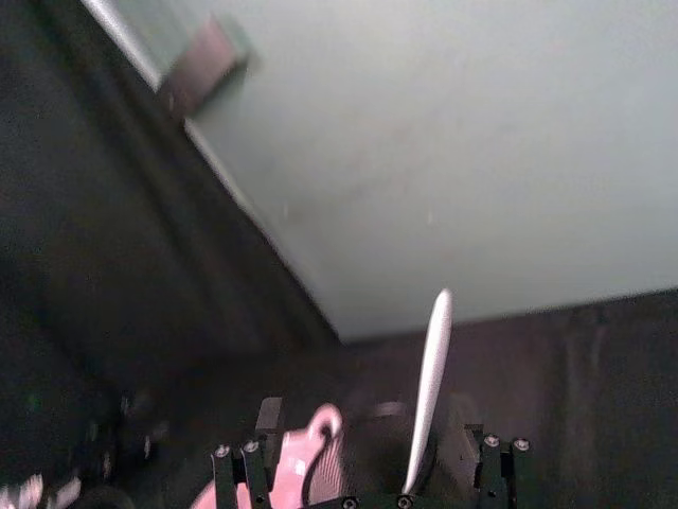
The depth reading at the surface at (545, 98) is 598 millimeters.
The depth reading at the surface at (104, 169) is 878 millimeters.
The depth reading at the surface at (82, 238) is 853 millimeters.
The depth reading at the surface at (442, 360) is 234 millimeters.
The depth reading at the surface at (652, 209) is 610 millimeters.
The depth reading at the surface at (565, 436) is 311 millimeters.
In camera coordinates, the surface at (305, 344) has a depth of 1060 millimeters.
